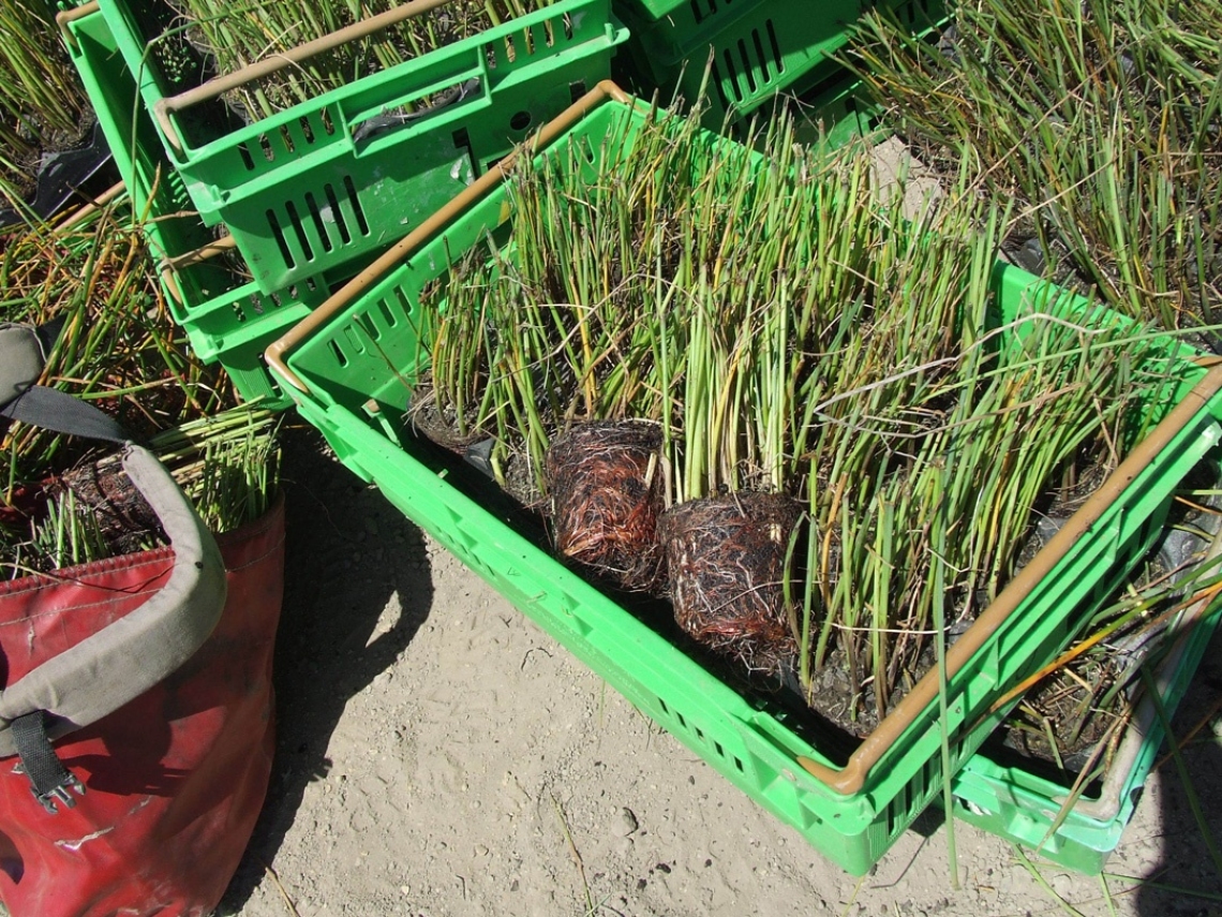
[request] the depth at the plastic strap buckle? (in meters)
[reply] 0.883
[request] Distance from camera to point column 331, row 714: does it exceed 1.7 m?
[reply] no
[request] Is point column 344, row 618 nearer to the point the photo was taken from than point column 687, row 445?
[reply] no
[request] Distance, point column 331, row 714 to the plastic strap buckle @ column 43, row 765? (in meters)
[reply] 0.260
[request] Give me the depth of point column 448, row 341. (in meters)
[reply] 1.012
[request] How far off is point column 344, row 618 from point column 687, row 445? (in meters)
[reply] 0.359
